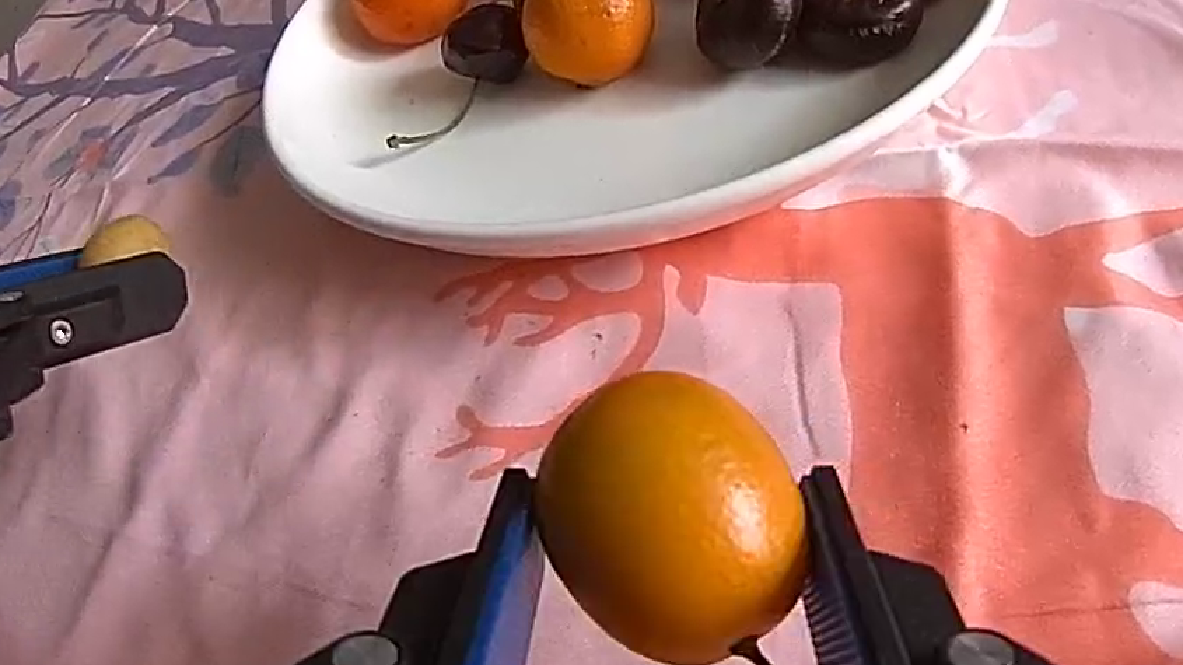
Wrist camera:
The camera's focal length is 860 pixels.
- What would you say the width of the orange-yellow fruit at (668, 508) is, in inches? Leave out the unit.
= 1.3
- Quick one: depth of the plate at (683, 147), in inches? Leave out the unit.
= 9.6
